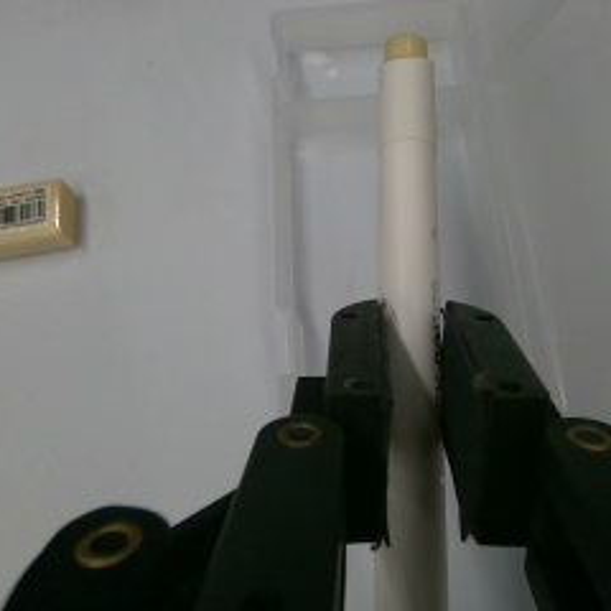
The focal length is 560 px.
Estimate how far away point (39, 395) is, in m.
0.184
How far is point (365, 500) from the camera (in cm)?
7.4
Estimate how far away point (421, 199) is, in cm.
9.6
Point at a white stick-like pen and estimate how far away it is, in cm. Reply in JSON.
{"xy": [411, 563], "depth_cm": 8.5}
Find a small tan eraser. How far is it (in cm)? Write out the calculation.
Location: (24, 215)
Edges: (17, 188), (28, 253)
Apparent size = sqrt((28 - 17)^2 + (253 - 188)^2) = 66 px
Actual size: about 2.4 cm
Distance = focal length * actual size / apparent size = 560 * 2.4 / 66 = 20.4 cm
